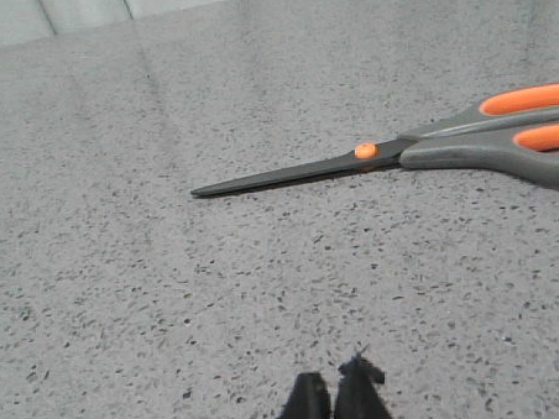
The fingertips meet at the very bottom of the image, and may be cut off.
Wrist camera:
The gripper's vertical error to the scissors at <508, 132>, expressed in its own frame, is 25 millimeters up.
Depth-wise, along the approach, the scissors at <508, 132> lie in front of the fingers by 160 millimeters.
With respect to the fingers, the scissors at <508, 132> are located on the right.
